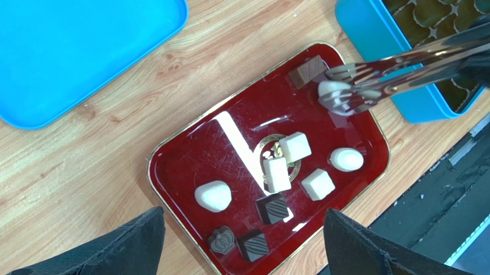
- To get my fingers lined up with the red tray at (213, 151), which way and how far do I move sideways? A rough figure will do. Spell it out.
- three centimetres left
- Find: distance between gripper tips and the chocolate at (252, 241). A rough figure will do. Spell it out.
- seventeen centimetres
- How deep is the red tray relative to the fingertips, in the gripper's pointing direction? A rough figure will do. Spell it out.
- fourteen centimetres
